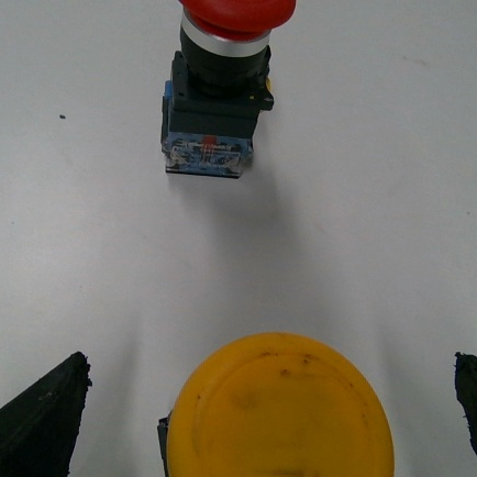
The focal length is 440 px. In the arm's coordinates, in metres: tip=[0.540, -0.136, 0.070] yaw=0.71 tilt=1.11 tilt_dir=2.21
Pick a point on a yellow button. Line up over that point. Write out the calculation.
Yellow button: at (281, 432)
Going straight down, the gripper lands at: (262, 367)
Error right in the picture ≈ -0.003 m
Error up in the picture ≈ -0.019 m
Picture right, in the arm's axes = (cos(yaw), sin(yaw)) = (cos(0.71), sin(0.71)) = (0.758, 0.652)
Picture up, in the arm's axes = (-sin(yaw), cos(yaw)) = (-0.652, 0.758)
Move = error right × picture right + error up × picture up = -0.003 × (0.758, 0.652) + (-0.019) × (-0.652, 0.758) = (0.010, -0.016) m
Goal = tip + move = (0.540, -0.136) + (0.010, -0.016) = (0.550, -0.152) m
Distance to move = √(0.010² + (-0.016)²) = 0.019 m
Lined up to begin with (within 0.02 m)? 0.019 < 0.02, so yes
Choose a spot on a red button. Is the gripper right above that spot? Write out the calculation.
Red button: at (219, 92)
Going straight down, the gripper lands at: (262, 367)
Error right in the picture ≈ -0.012 m
Error up in the picture ≈ 0.095 m
Picture right, in the arm's axes = (cos(yaw), sin(yaw)) = (cos(0.71), sin(0.71)) = (0.758, 0.652)
Picture up, in the arm's axes = (-sin(yaw), cos(yaw)) = (-0.652, 0.758)
Move = error right × picture right + error up × picture up = -0.012 × (0.758, 0.652) + 0.095 × (-0.652, 0.758) = (-0.071, 0.064) m
Goal = tip + move = (0.540, -0.136) + (-0.071, 0.064) = (0.469, -0.072) m
Distance to move = √((-0.071)² + 0.064²) = 0.096 m
Lined up (within 0.02 m)? 0.096 ≥ 0.02, so no
